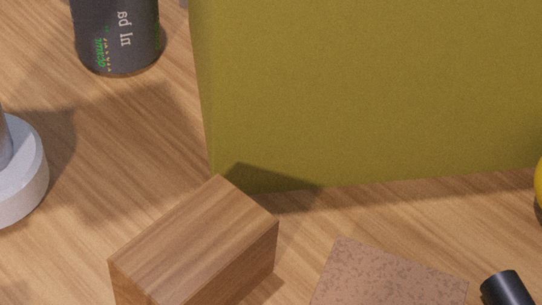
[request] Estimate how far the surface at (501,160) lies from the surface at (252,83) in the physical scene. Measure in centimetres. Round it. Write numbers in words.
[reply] twenty-two centimetres
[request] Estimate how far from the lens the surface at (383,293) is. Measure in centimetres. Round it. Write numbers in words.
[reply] forty-three centimetres
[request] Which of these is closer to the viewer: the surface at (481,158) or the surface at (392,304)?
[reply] the surface at (392,304)
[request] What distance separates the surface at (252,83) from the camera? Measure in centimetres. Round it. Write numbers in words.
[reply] forty-four centimetres
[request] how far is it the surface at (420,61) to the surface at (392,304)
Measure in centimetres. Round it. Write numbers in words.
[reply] fifteen centimetres
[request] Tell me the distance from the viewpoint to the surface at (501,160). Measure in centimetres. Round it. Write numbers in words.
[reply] fifty-five centimetres
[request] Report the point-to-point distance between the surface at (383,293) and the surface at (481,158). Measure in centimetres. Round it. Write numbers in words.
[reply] sixteen centimetres
